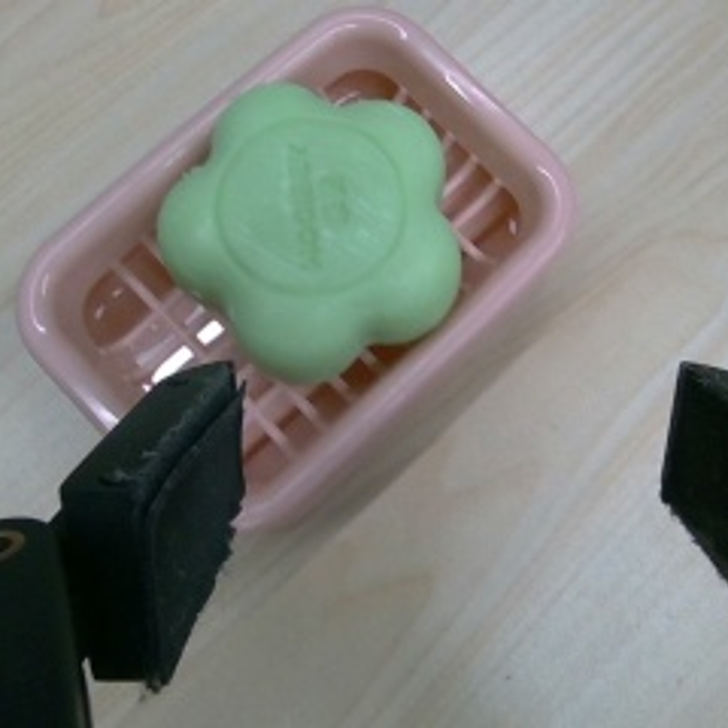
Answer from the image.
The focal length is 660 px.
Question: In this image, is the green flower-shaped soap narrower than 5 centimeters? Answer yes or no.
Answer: no

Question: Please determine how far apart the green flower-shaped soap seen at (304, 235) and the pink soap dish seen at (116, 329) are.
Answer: 6.3 centimeters

